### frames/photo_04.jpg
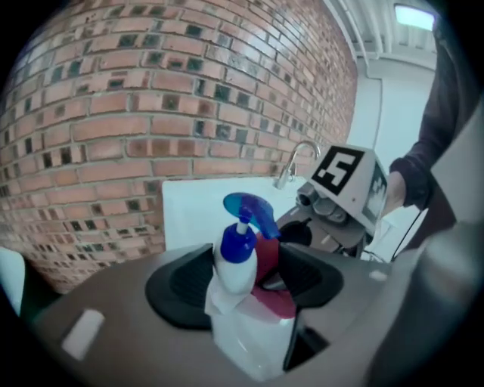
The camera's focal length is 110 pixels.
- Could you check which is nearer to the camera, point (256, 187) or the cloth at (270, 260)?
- the cloth at (270, 260)
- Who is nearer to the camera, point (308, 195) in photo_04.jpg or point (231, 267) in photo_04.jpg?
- point (231, 267) in photo_04.jpg
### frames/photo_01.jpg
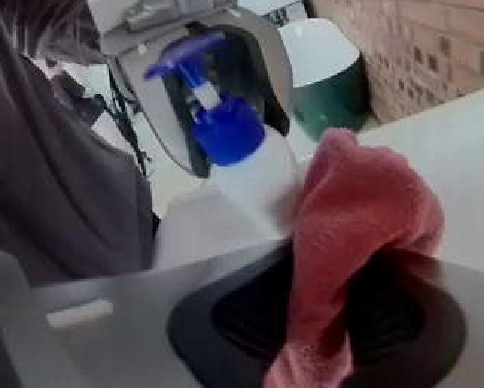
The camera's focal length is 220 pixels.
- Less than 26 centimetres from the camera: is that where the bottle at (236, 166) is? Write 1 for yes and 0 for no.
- 1
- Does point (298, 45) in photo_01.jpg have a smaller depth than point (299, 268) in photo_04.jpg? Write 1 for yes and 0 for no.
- 0
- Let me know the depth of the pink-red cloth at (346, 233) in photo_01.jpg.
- approximately 7.3 centimetres
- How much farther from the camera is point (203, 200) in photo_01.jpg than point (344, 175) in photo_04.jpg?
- 18.6 centimetres
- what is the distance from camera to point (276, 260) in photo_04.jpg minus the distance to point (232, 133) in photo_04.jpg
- approximately -24.8 centimetres
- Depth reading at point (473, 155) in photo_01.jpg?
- approximately 12.9 centimetres
